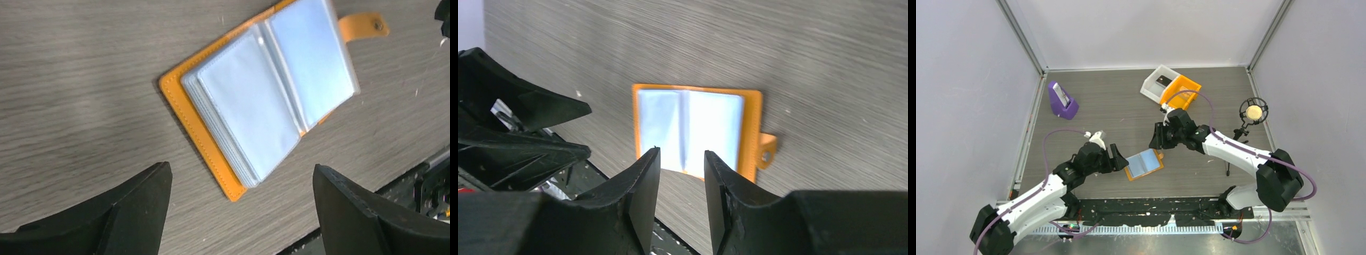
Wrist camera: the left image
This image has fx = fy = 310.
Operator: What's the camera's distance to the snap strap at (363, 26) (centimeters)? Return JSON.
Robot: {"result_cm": 25.7}
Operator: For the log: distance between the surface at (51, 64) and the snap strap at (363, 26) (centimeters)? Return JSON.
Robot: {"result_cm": 23.1}
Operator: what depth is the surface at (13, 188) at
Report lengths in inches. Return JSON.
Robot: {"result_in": 6.3}
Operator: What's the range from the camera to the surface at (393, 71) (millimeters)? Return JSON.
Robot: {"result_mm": 330}
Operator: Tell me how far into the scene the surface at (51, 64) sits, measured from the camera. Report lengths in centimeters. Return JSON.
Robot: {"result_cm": 16.1}
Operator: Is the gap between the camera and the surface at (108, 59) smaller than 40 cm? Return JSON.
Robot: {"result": true}
